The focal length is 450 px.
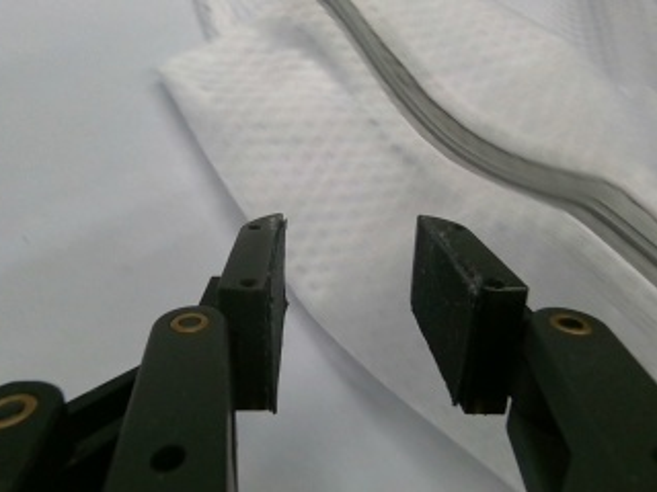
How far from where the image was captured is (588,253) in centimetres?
19.9

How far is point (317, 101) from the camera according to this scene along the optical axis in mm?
186

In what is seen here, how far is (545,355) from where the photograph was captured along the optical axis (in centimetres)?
6.7

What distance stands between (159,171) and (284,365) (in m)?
0.077

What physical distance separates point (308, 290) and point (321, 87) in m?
0.091

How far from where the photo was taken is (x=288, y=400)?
0.138m

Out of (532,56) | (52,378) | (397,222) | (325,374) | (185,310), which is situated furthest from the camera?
(532,56)

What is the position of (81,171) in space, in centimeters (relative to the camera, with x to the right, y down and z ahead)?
(-7.9, -2.4, 13.8)

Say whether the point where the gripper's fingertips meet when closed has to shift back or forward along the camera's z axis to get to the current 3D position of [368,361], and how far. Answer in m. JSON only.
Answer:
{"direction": "forward", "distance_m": 0.041}

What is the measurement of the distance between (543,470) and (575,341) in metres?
0.019

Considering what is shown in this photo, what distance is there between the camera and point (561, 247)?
7.78 inches

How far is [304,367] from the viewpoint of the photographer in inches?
5.68

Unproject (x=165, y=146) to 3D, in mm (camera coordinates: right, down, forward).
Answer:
(-57, -35, 153)

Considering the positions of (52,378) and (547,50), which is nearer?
(52,378)

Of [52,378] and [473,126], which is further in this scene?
[473,126]

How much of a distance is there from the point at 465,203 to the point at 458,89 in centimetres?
6.5

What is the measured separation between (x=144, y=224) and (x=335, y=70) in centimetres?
10.9

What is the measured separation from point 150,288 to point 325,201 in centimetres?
7.1

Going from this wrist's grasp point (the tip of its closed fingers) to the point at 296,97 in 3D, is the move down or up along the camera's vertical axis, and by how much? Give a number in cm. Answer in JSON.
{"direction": "up", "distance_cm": 6.3}

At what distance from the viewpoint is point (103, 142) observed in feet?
0.473

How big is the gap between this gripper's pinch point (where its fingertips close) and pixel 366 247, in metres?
0.058

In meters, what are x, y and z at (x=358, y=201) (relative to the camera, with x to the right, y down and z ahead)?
(0.011, -0.017, 0.176)

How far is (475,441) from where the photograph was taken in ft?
0.518

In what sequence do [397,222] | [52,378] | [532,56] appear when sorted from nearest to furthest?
[52,378], [397,222], [532,56]

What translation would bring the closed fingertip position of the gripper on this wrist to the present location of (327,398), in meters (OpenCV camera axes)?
(-0.005, 0.047, 0.032)

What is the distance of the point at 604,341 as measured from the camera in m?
0.069

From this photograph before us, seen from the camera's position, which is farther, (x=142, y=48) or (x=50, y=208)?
(x=142, y=48)
